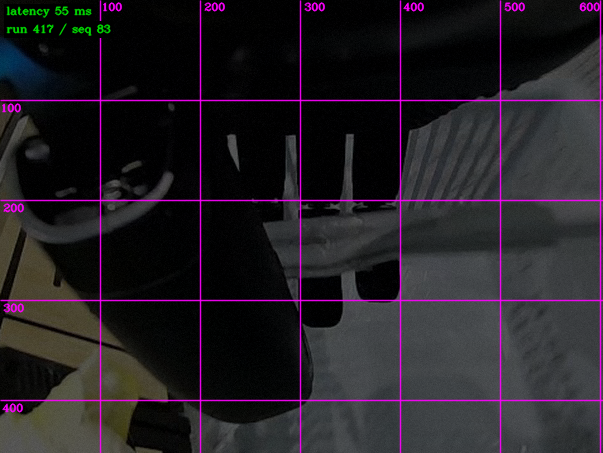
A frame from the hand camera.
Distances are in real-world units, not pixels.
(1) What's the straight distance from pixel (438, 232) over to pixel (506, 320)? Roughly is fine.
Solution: 32 centimetres or so.
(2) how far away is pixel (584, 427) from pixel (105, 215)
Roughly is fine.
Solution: It comes to 37 centimetres.
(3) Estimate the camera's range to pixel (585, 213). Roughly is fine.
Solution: I'd say 12 centimetres.
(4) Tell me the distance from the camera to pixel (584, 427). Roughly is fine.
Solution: Estimated at 28 centimetres.
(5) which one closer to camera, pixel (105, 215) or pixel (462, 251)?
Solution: The closer one is pixel (105, 215).
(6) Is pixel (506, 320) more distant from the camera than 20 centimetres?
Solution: yes
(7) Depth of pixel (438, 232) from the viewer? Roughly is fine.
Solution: Maybe 11 centimetres.
